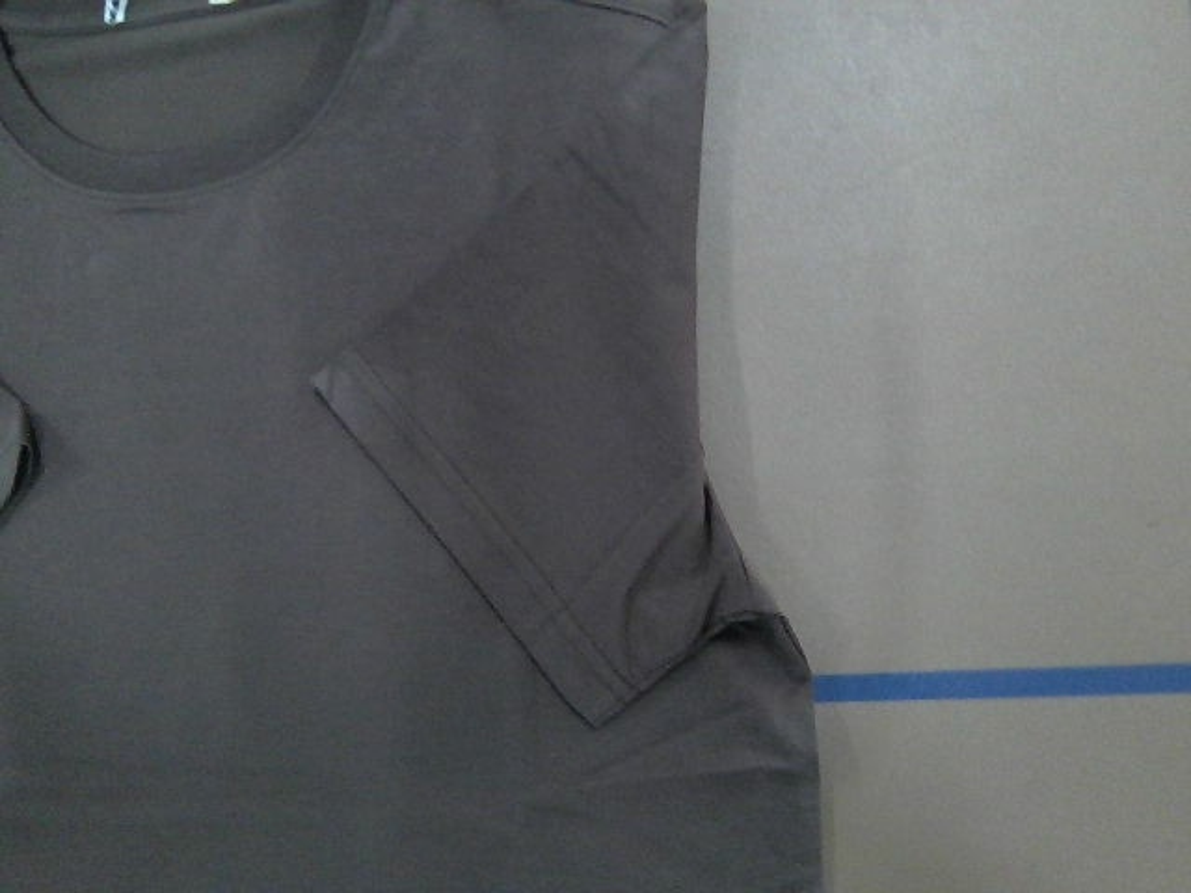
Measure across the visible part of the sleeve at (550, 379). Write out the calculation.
Actual size ≈ 14.2 cm
Edges: (336, 412), (695, 357)
Apparent size = √((695 - 336)² + (412 - 357)²) = 363 px
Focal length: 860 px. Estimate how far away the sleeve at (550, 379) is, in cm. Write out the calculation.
Depth = focal length × actual size / apparent size = 860 × 14.2 / 363 = 33.6 cm
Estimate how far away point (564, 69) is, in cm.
33.6
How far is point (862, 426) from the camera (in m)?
0.309
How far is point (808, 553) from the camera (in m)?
0.309
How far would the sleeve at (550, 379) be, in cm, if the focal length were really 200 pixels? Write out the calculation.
Depth = focal length × actual size / apparent size = 200 × 14.2 / 363 = 7.8 cm
